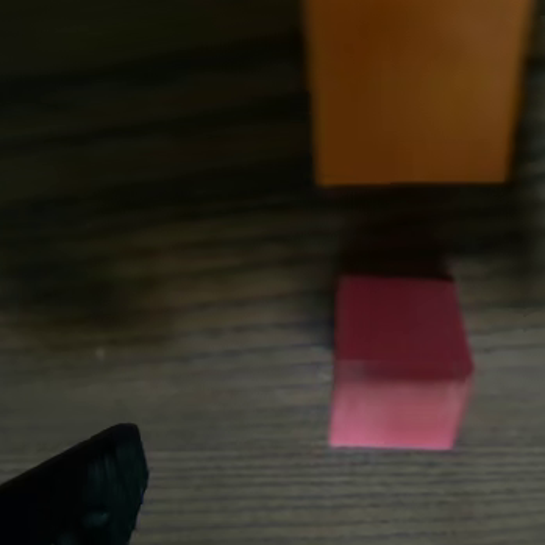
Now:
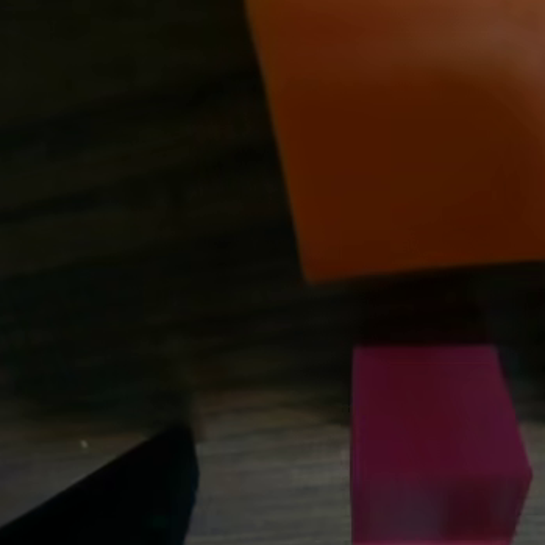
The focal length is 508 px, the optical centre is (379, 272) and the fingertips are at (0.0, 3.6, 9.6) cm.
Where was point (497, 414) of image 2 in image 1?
[450, 330]
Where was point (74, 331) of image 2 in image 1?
[108, 246]
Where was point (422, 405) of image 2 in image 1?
[392, 316]
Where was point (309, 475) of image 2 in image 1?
[291, 396]
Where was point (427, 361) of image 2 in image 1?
[397, 288]
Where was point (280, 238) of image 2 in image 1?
[288, 173]
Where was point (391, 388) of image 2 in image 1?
[368, 304]
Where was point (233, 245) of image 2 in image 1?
[249, 177]
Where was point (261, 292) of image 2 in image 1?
[268, 220]
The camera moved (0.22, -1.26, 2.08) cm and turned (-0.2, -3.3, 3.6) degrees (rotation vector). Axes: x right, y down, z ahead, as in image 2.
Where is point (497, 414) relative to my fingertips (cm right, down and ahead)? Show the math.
In image 1: (450, 330)
Lens distortion: small
Without the rotation = (450, 330) rotated by (0.2, 3.3, -3.6) degrees = (484, 323)
Shift in y = 323 − 414 = -91 px
Pixels from centre = 323 − 272 = 51 px
Depth = (focal length × move down − pixels from centre × move ahead) ÷ shift = (508 × (-1.26) − 51 × 2.08) ÷ (-91) = (-640.08 − 106.08) ÷ (-91) = -746.16 ÷ (-91) = 8.2 cm
Right of the camera = (x − centre x) × depth ÷ focal length = (497 − 379) × 8.2 ÷ 508 = 1.9 cm
Down from the camera = (y − centre y) × depth ÷ focal length = (414 − 272) × 8.2 ÷ 508 = 2.3 cm
Offset = (right, down, depth) − fingertips = (1.9, 2.3, 8.2) − (0.0, 3.6, 9.6) = (1.9, -1.3, -1.4) cm
Is that point where the fingertips would close? maybe
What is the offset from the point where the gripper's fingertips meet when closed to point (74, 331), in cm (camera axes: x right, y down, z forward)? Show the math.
In image 1: (108, 246)
Lens distortion: small
Without the rotation = (108, 246) rotated by (0.2, 3.3, -3.6) degrees = (143, 261)
Shift in y = 261 − 331 = -70 px
Pixels from centre = 261 − 272 = -11 px
Depth = (focal length × move down − pixels from centre × move ahead) ÷ shift = (508 × (-1.26) − (-11) × 2.08) ÷ (-70) = (-640.08 − (-22.88)) ÷ (-70) = -617.2 ÷ (-70) = 8.8 cm
Right of the camera = (x − centre x) × depth ÷ focal length = (74 − 379) × 8.8 ÷ 508 = -5.3 cm
Down from the camera = (y − centre y) × depth ÷ focal length = (331 − 272) × 8.8 ÷ 508 = 1.0 cm
Offset = (right, down, depth) − fingertips = (-5.3, 1.0, 8.8) − (0.0, 3.6, 9.6) = (-5.3, -2.6, -0.8) cm
Is that point where the fingertips would close? no
